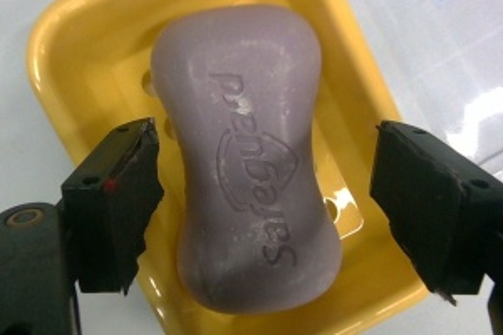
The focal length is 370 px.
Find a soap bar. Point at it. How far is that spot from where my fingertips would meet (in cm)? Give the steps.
Where the fingertips would meet: at (264, 158), depth ≈ 11.4 cm
Soap bar: at (237, 56), depth ≈ 8.3 cm
Ahead = object depth - fingertip depth = 8.3 - 11.4 = -3.1 cm
Right of the fingertips ≈ -0.9 cm
Down from the fingertips ≈ -2.5 cm
Total distance = sqrt(ahead^2 + right^2 + down^2) = sqrt((-3.1)^2 + (-0.9)^2 + (-2.5)^2) = 4.1 cm
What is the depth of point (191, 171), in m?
0.089
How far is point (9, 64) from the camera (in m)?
0.136
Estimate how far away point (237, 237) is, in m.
0.087
